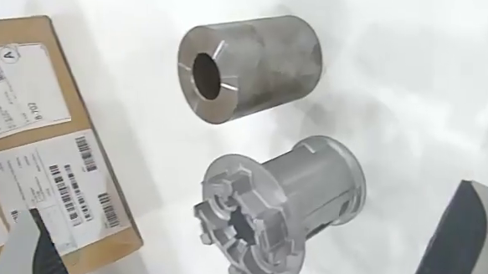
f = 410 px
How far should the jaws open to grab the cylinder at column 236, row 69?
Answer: Looks like 34 mm.
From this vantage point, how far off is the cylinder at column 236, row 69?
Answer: 145 mm, roughly.
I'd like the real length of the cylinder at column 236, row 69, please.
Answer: It's 60 mm long.
